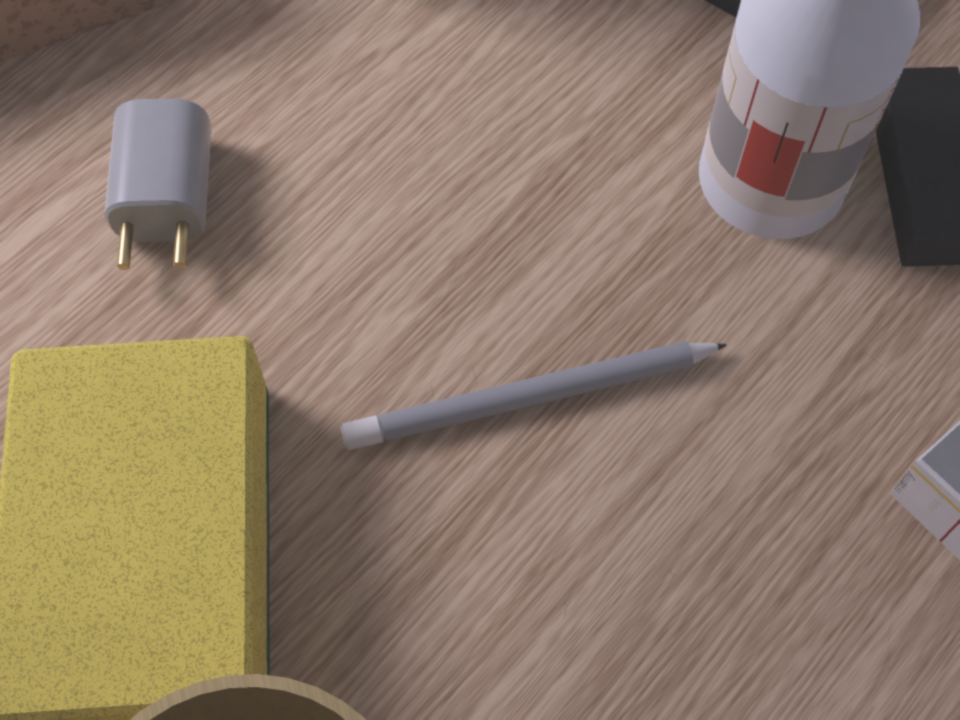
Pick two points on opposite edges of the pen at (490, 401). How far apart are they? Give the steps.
Actual size ≈ 13.2 cm
Edge pixels: (343, 437), (725, 345)
Apparent size = √((725 − 343)² + (437 − 345)²) = 393 px
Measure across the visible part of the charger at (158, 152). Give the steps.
Actual size ≈ 5.0 cm
Edge pixels: (153, 241), (162, 99)
Apparent size = √((162 − 153)² + (241 − 99)²) = 142 px
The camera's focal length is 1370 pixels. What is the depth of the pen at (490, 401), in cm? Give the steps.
Depth = focal length × actual size ÷ apparent size = 1370 × 13.2 ÷ 393 = 46.0 cm
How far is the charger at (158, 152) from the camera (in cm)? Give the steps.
Depth = focal length × actual size ÷ apparent size = 1370 × 5.0 ÷ 142 = 48.2 cm
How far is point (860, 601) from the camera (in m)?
0.43
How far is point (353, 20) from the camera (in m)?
0.53
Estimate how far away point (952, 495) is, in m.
0.41
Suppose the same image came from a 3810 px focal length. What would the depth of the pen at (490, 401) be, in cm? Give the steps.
Depth = focal length × actual size ÷ apparent size = 3810 × 13.2 ÷ 393 = 128.0 cm
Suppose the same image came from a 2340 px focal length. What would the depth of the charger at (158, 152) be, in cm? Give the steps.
Depth = focal length × actual size ÷ apparent size = 2340 × 5.0 ÷ 142 = 82.4 cm
